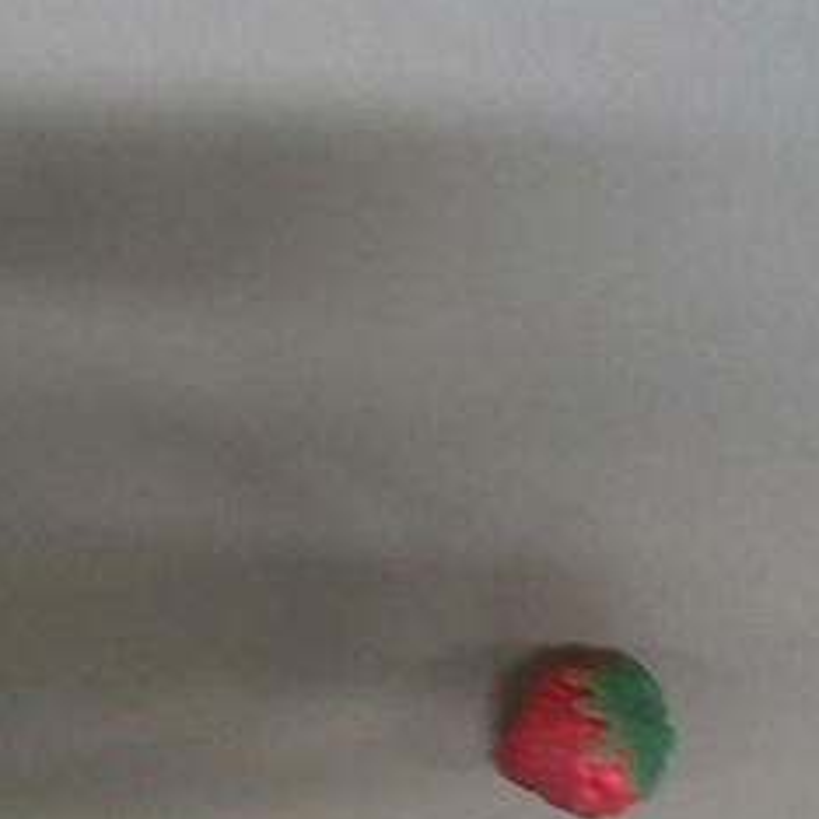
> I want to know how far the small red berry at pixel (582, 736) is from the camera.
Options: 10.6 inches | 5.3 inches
10.6 inches
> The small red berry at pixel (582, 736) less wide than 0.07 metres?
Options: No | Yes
Yes
